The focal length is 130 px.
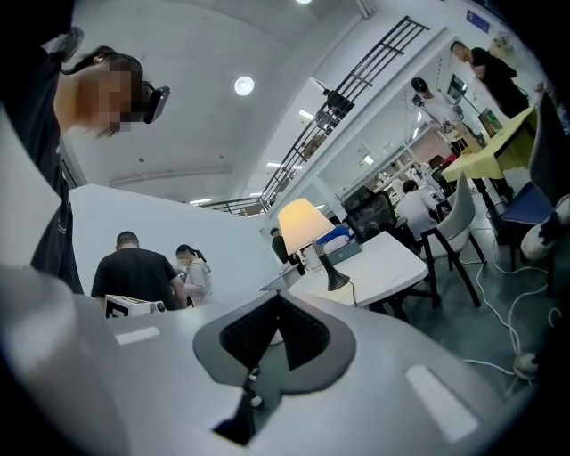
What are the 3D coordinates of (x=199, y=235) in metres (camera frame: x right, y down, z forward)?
(-1.439, 0.144, 2.123)

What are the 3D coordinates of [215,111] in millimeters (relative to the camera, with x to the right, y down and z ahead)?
(-2010, -3452, 3064)

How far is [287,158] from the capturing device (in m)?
4.13

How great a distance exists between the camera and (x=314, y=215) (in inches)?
18.75

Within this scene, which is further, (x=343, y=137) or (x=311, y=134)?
(x=311, y=134)

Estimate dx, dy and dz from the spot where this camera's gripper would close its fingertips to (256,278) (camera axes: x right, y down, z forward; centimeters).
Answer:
(-45.8, 84.8, 217.2)

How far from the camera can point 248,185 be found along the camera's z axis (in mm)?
6022

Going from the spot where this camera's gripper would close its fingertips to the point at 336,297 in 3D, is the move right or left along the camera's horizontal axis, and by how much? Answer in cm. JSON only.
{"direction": "right", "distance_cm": 17.6}

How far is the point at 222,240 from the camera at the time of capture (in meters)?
2.33

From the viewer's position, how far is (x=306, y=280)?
0.85 meters

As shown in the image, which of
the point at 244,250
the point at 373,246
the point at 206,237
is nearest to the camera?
the point at 373,246

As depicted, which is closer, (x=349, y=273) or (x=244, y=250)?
(x=349, y=273)

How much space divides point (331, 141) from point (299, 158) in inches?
51.00

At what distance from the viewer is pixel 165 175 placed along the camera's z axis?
3.96 m

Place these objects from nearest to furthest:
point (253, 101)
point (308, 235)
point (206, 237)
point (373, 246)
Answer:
1. point (308, 235)
2. point (373, 246)
3. point (206, 237)
4. point (253, 101)

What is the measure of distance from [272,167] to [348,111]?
3.72 metres

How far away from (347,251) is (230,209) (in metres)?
4.57

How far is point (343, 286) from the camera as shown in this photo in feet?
1.41

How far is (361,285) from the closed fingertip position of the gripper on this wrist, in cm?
36.7

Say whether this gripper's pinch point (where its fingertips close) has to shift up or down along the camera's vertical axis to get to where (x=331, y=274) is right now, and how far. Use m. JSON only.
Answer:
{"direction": "down", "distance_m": 0.127}

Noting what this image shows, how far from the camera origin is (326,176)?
145.37 inches

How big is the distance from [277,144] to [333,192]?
3.21 meters

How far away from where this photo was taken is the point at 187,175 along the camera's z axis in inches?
173.68

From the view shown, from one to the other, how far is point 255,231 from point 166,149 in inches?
162.52

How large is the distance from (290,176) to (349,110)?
2.54 meters

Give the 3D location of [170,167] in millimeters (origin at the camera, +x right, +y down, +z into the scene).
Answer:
(-4057, -2156, 3854)

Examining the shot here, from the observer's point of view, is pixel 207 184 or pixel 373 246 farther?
pixel 207 184
